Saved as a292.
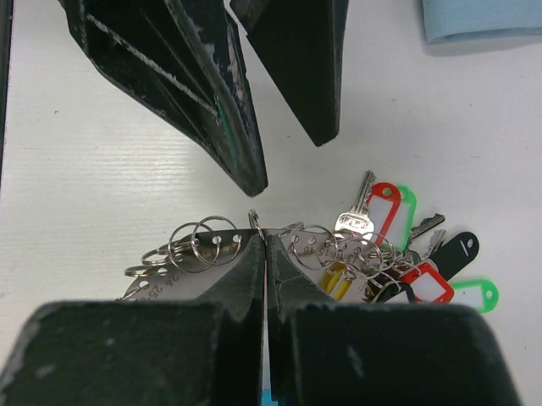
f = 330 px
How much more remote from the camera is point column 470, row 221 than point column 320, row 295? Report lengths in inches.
5.7 inches

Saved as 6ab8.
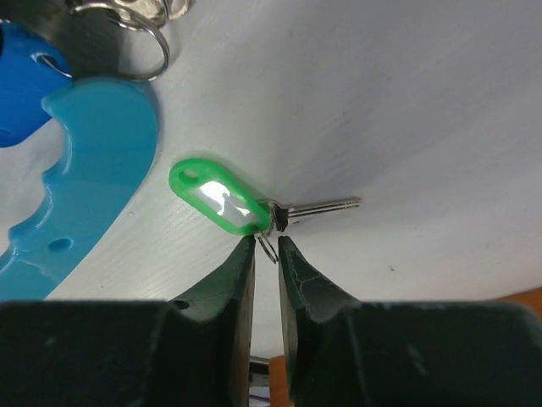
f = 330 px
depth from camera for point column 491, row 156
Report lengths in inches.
4.8 inches

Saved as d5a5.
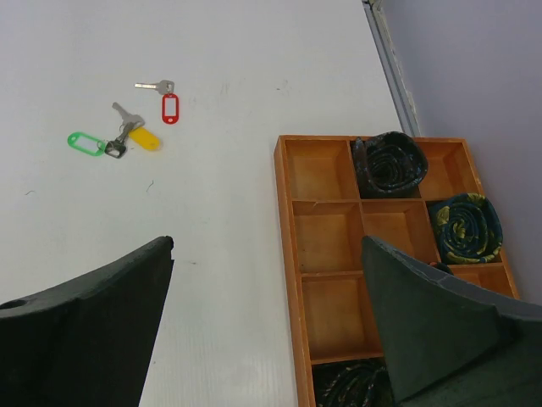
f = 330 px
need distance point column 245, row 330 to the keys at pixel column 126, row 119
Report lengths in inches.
12.0 inches

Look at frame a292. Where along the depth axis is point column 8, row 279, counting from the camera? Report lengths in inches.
8.2 inches

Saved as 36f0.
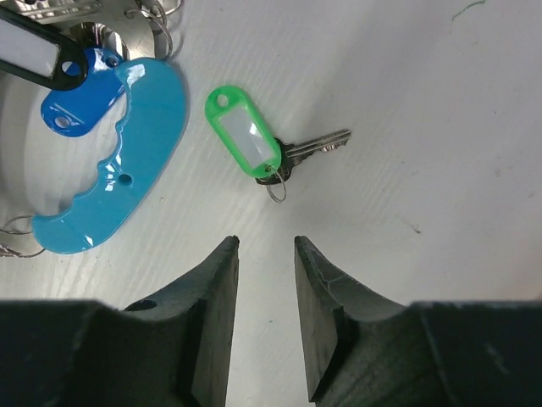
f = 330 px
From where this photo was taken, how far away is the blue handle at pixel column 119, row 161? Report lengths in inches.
6.3 inches

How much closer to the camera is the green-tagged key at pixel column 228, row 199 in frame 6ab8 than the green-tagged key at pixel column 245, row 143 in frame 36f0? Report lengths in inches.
1.4 inches

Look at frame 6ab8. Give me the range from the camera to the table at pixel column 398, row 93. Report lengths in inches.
3.8 inches

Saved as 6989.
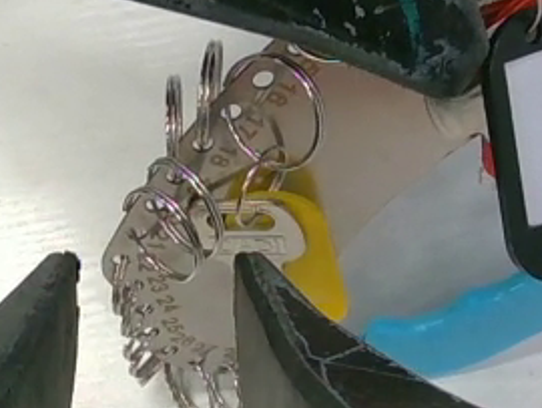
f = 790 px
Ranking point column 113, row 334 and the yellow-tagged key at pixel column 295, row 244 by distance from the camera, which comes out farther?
point column 113, row 334

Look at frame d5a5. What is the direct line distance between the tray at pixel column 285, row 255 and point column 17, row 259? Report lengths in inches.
11.4 inches

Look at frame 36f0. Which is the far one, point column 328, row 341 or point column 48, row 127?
point column 48, row 127

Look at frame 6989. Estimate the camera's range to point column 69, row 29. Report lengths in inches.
10.3 inches

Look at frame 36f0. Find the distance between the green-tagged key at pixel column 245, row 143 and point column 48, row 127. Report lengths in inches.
3.8 inches

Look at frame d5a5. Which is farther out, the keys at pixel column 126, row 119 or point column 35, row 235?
the keys at pixel column 126, row 119

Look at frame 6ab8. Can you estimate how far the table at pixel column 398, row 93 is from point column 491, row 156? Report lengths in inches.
2.0 inches

